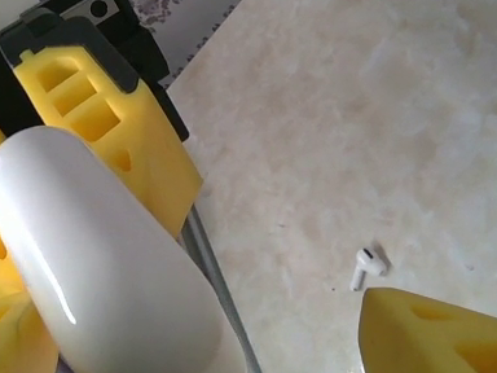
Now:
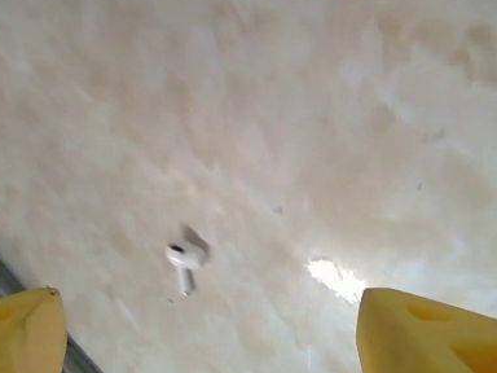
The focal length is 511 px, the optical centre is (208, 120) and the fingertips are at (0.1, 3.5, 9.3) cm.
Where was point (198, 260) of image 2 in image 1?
[379, 270]
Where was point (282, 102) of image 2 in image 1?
out of view
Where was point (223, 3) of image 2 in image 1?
out of view
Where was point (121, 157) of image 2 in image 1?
[345, 168]
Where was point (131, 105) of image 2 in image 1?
[376, 137]
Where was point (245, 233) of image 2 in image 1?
[429, 271]
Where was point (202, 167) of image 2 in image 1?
[417, 208]
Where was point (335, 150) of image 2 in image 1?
out of view
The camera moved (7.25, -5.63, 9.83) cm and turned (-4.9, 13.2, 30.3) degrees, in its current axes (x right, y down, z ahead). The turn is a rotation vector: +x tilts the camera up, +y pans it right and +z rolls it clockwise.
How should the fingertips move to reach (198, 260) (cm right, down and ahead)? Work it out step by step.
In image 1: (379, 270)
Lens distortion: small
With the camera's turn undone = (379, 270) rotated by (4.9, -13.2, -30.3) degrees = (296, 149)
Parallax in y = 149 - 260 = -111 px
Pixels from centre = 149 - 120 = 29 px
Depth = (focal length * move down - pixels from centre * move ahead) / parallax = (511 * (-5.63) - 29 * 9.83) / (-111) = (-2876.93 - 285.07) / (-111) = -3162 / (-111) = 28.5 cm
Right of the camera = (x - centre x) * depth / focal length = (198 - 208) * 28.5 / 511 = -0.6 cm
Down from the camera = (y - centre y) * depth / focal length = (260 - 120) * 28.5 / 511 = 7.8 cm
Offset = (right, down, depth) - fingertips = (-0.6, 7.8, 28.5) - (0.1, 3.5, 9.3) = (-0.7, 4.3, 19.2) cm
Between the fingers? no
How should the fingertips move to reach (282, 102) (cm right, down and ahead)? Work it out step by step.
In image 1: out of view, so can't triangulate
Estimated depth ≈ 25.3 cm
Right of the camera = (x - centre x) * depth / focal length = (282 - 208) * 25.3 / 511 = 3.7 cm
Down from the camera = (y - centre y) * depth / focal length = (102 - 120) * 25.3 / 511 = -0.9 cm
Offset = (right, down, depth) - fingertips = (3.7, -0.9, 25.3) - (0.1, 3.5, 9.3) = (3.6, -4.4, 16.0) cm
Between the fingers? no
